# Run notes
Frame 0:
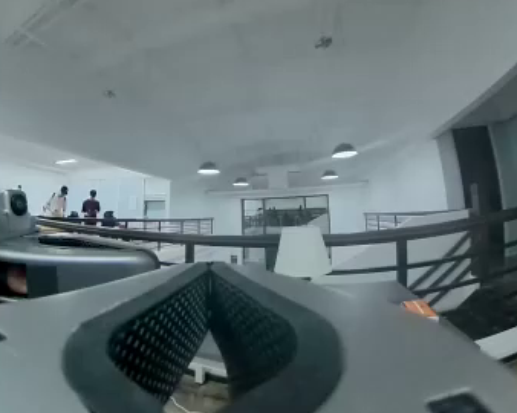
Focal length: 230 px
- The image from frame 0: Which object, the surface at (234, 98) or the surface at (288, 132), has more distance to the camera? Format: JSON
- {"result": "surface at (288, 132)"}
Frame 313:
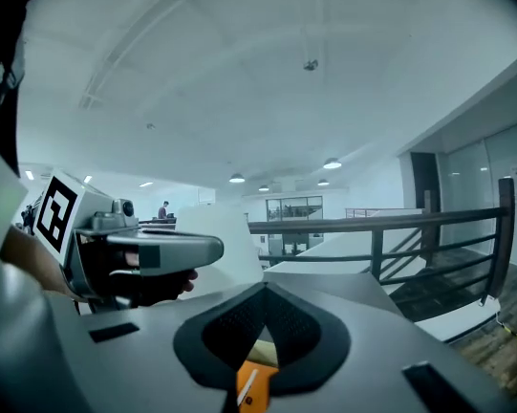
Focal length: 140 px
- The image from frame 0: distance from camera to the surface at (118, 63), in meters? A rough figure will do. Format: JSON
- {"result_m": 2.7}
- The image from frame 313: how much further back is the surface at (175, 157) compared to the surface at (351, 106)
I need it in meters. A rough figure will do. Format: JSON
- {"result_m": 1.6}
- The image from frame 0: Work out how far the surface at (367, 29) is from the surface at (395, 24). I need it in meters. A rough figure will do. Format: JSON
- {"result_m": 0.4}
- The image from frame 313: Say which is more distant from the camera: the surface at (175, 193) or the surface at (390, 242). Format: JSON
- {"result": "surface at (175, 193)"}
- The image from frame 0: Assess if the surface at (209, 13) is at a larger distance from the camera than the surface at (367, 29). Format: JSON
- {"result": false}
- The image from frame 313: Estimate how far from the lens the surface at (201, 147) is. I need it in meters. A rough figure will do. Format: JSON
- {"result_m": 4.2}
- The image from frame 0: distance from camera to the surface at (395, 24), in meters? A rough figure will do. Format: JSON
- {"result_m": 2.6}
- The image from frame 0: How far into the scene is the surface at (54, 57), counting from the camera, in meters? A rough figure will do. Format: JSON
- {"result_m": 2.1}
